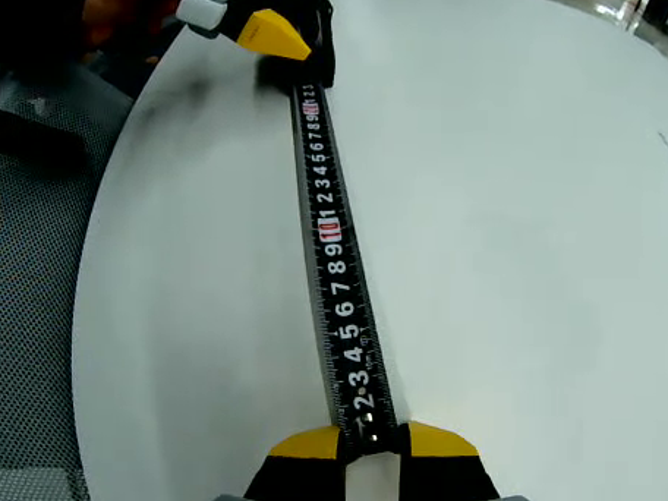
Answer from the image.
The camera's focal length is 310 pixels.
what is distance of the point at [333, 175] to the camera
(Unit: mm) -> 152mm.
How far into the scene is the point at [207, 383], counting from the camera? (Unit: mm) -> It's roughly 137mm from the lens.
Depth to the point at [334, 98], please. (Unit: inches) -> Looks like 8.3in.
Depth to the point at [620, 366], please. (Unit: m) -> I'd say 0.109m.
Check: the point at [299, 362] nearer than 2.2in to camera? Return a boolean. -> false
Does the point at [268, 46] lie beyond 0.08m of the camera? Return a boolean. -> true
